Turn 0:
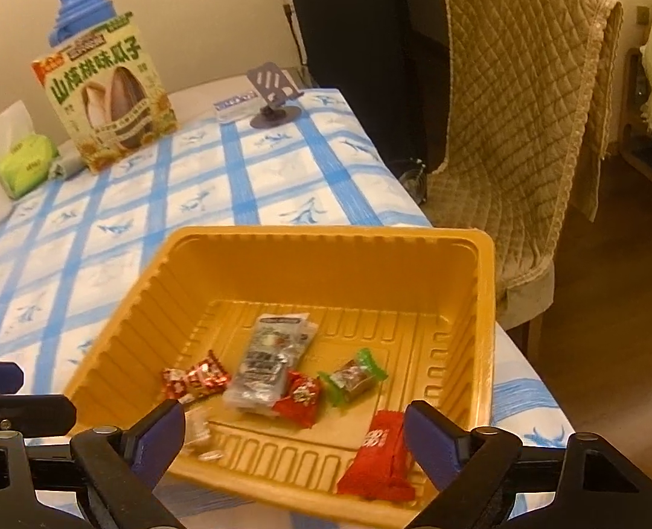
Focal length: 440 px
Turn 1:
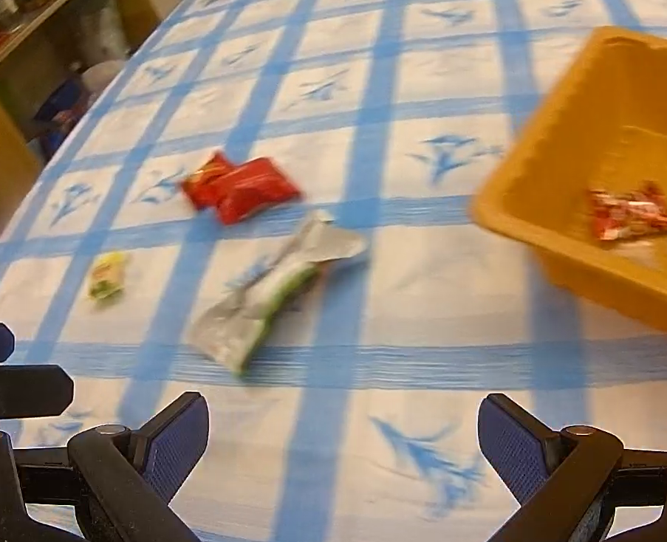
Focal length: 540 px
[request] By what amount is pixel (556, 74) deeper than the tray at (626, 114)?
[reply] About 6.7cm.
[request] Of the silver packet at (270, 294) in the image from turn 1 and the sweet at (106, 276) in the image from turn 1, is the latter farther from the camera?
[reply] Yes
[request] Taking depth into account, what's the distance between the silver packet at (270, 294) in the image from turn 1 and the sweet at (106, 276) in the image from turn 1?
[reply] It's about 15.2cm.
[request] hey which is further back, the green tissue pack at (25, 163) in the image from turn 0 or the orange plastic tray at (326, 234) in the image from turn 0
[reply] The green tissue pack is further away.
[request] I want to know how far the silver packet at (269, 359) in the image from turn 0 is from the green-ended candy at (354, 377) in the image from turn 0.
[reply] About 6.2cm apart.
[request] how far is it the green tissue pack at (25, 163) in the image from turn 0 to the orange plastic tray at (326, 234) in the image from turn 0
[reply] They're about 76.9cm apart.
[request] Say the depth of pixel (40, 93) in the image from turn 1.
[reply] Somewhere near 136.4cm.
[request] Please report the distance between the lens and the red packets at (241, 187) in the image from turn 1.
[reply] The red packets at (241, 187) in the image from turn 1 sits about 37.9cm away.
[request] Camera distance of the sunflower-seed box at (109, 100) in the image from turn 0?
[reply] 69.0cm.
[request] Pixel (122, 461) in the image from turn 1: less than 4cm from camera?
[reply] No
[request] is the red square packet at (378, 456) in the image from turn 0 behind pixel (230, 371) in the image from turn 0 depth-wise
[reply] No
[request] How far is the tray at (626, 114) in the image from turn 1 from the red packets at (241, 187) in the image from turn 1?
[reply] ~28.1cm
